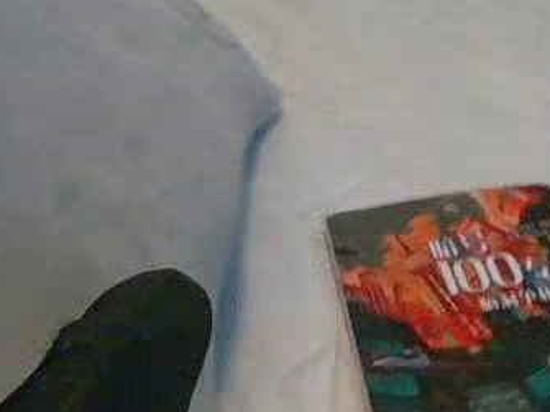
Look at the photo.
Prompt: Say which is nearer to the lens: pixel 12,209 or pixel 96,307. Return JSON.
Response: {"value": "pixel 96,307"}

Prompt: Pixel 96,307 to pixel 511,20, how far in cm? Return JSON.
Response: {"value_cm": 66.4}

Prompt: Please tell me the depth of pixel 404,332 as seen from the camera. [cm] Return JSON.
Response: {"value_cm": 33.3}

